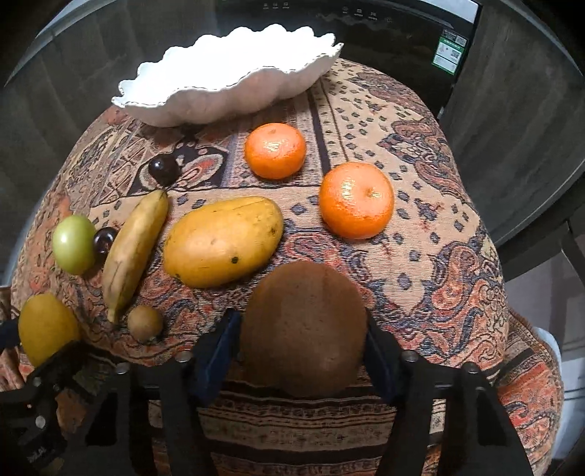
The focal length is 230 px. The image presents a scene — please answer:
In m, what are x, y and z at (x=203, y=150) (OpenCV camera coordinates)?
(-0.087, -0.096, 0.187)

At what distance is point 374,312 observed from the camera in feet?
0.412

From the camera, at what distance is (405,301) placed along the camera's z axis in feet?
0.415

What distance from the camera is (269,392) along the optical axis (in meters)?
0.106

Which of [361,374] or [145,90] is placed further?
[145,90]

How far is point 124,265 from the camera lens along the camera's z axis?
0.378 ft

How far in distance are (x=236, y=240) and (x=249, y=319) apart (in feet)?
0.134

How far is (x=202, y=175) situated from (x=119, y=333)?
0.143 meters

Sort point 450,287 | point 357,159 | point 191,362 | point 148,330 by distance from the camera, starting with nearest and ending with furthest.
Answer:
point 191,362
point 148,330
point 450,287
point 357,159

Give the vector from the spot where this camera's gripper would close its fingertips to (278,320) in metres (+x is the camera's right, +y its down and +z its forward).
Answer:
(-0.007, -0.011, -0.047)

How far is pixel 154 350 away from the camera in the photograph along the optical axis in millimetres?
112

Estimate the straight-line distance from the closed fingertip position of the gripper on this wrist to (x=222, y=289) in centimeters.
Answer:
4.8

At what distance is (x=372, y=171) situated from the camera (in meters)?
0.121

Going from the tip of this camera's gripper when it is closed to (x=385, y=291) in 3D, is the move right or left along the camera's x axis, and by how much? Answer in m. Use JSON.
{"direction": "right", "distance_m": 0.054}

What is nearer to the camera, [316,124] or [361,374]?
[361,374]

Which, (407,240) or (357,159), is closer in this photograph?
(407,240)

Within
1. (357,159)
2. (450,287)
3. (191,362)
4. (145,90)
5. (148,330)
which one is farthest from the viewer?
(145,90)

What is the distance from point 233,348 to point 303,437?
0.067 m

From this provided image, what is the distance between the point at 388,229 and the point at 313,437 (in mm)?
141

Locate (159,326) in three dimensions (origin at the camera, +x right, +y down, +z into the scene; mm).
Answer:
(-80, 44, 112)

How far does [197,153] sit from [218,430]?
0.221m

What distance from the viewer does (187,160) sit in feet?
0.597

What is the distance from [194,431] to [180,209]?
15.5cm

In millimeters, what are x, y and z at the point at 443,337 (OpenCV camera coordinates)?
(96, 55, 116)

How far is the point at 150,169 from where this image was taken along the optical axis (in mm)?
157

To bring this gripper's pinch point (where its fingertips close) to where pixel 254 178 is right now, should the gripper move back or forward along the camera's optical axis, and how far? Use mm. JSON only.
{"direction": "forward", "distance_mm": 40}

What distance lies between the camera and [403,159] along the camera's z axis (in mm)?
178
